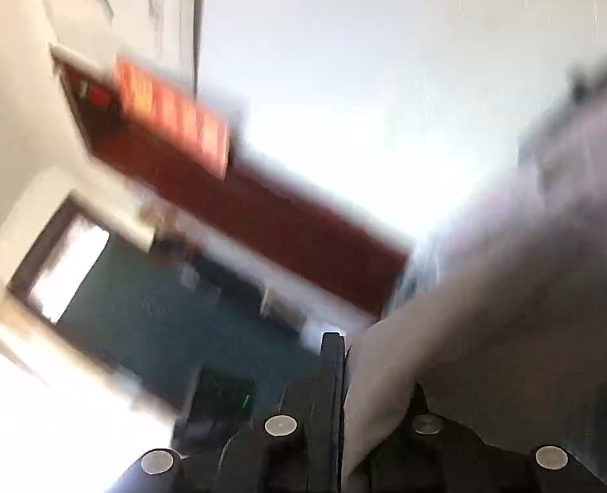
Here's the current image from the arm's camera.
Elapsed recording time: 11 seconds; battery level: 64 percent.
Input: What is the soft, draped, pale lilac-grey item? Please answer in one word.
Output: Fabric
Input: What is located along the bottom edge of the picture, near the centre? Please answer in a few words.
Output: A black robotic gripper
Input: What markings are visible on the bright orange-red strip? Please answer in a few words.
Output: Blurred yellowish markings
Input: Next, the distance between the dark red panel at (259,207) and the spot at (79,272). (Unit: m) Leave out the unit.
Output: 1.66
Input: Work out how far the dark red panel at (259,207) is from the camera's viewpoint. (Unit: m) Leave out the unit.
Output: 1.98
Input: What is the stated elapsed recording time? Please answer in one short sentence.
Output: The elapsed recording time is 11 seconds.
